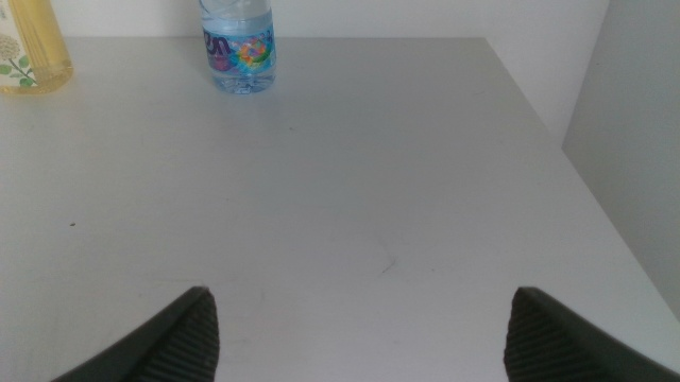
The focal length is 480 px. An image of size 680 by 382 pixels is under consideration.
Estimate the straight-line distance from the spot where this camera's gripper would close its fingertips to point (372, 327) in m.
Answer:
0.150

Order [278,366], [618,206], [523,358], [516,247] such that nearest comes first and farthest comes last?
[523,358] → [278,366] → [516,247] → [618,206]

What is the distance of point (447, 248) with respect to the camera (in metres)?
0.314

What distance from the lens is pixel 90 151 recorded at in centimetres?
39.7

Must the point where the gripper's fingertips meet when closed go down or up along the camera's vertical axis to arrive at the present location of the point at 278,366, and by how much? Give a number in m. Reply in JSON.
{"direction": "down", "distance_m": 0.055}

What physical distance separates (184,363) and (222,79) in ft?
1.347

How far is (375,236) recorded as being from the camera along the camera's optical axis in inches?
12.67

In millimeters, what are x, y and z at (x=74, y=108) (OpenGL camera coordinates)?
(-243, 80, -454)

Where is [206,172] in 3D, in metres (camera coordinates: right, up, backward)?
(-0.099, 0.016, -0.375)

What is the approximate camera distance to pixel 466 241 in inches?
12.59

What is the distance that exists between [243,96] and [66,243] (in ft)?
0.751

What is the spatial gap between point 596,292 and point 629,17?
0.404 metres

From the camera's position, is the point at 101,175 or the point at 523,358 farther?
the point at 101,175

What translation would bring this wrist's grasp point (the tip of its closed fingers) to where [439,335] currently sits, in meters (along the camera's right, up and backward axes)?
(0.050, -0.045, -0.140)

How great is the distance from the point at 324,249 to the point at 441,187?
112mm

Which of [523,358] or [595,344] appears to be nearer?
[595,344]

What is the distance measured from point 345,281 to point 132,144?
23.2cm

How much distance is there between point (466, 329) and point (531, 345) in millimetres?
167

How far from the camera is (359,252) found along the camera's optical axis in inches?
12.18

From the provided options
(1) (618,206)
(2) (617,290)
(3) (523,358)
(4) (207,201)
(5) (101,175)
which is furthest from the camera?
(1) (618,206)

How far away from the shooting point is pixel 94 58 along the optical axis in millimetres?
547

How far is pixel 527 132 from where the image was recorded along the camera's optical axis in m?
0.435

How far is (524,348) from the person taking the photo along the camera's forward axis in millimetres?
108

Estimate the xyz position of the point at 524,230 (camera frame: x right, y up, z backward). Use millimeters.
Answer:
(131, -26, -329)

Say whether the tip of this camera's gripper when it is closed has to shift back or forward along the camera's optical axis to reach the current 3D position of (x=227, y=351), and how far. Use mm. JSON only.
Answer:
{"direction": "forward", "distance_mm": 130}

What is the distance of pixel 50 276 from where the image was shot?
288 mm

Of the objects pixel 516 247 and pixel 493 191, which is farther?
pixel 493 191
